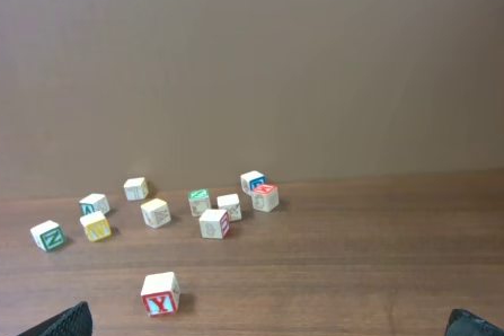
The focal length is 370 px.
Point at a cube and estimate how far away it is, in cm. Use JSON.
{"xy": [160, 289], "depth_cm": 36.7}
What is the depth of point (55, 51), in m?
0.573
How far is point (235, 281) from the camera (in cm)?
41.2
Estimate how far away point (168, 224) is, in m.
0.550
